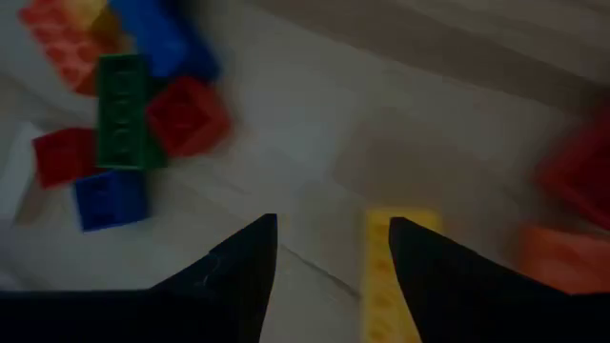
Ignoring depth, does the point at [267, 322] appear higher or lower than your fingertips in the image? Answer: lower
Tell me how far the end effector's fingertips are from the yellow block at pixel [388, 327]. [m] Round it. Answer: 0.07 metres
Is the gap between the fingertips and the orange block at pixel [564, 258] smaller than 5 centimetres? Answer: no
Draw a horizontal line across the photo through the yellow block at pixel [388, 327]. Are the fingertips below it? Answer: no
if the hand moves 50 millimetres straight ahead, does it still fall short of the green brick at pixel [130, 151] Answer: yes
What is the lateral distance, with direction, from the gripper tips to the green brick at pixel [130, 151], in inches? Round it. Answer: left by 4 inches
